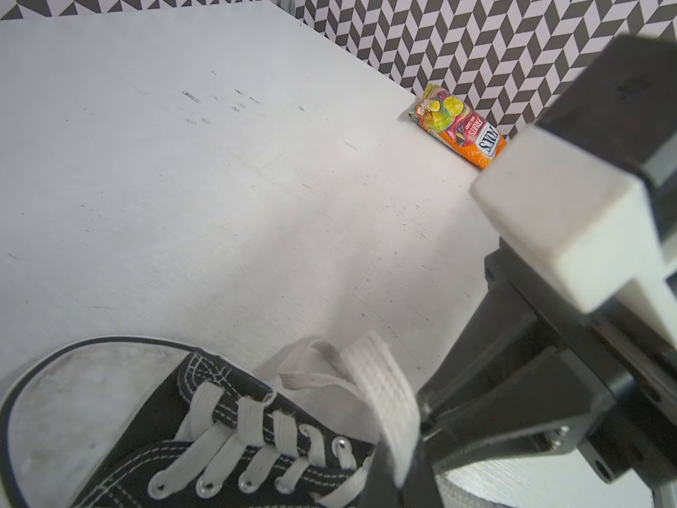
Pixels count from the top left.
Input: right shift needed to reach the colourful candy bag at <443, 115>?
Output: Yes
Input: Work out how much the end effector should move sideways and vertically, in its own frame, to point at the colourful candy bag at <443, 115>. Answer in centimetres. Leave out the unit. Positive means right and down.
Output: [9.1, -4.6]
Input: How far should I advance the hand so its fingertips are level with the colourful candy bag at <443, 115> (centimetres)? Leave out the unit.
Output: 40.6
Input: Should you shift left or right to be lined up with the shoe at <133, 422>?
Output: left
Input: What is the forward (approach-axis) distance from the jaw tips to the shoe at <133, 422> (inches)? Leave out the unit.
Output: 1.3
